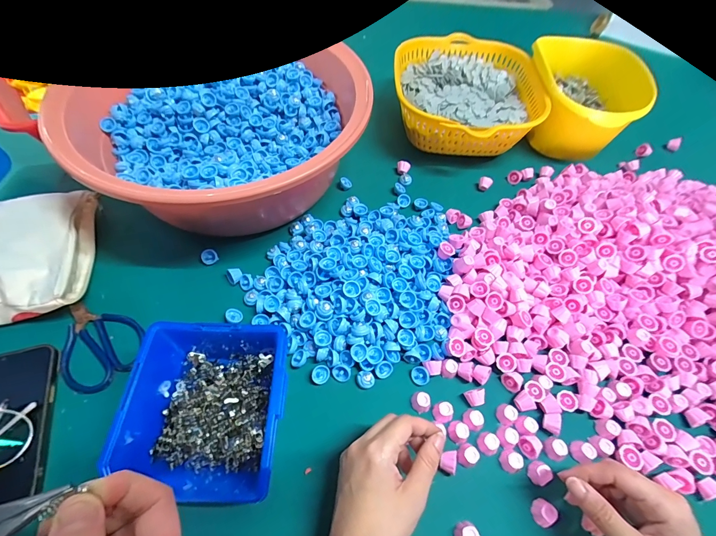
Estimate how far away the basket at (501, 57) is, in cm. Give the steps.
Endpoints: (397, 96), (548, 96)
True size ≈ 24.6 cm
Size in the image = 548 − 397 = 151 px
Focal length ≈ 340 px
Distance = focal length × true size ÷ size in the image = 340 × 24.6 ÷ 151 = 55.4 cm
